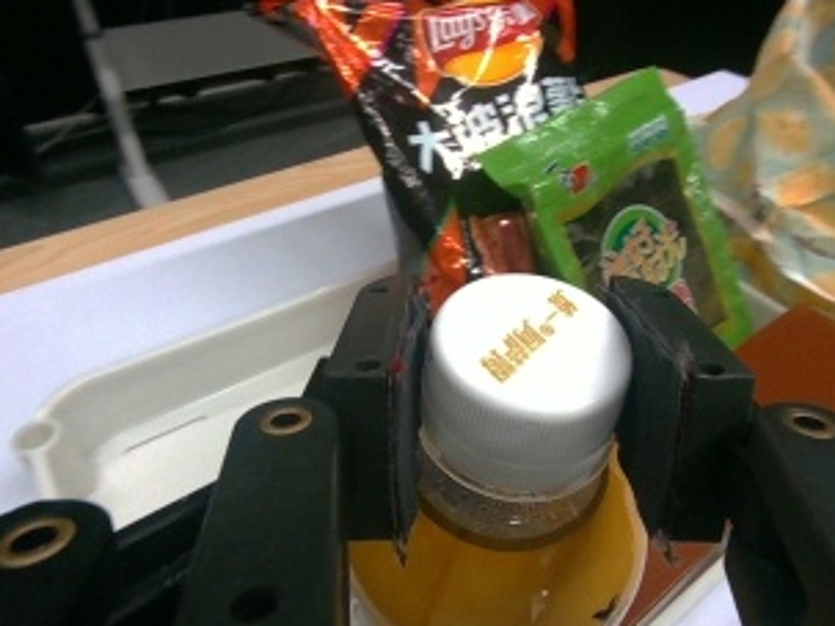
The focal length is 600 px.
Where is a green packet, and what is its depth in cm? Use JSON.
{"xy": [602, 175], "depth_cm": 25.7}
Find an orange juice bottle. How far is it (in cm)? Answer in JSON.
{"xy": [527, 541], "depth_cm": 9.2}
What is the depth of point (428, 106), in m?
0.26
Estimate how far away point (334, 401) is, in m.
0.07
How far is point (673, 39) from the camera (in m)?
1.49
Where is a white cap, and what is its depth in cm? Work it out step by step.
Pixel: (527, 362)
Opposite edges: (503, 489), (545, 280)
Size in pixels = √((545 - 503)² + (489 - 280)²) = 213 px
True size ≈ 3.3 cm
Distance = focal length × true size / size in pixels = 600 × 3.3 / 213 = 9.3 cm
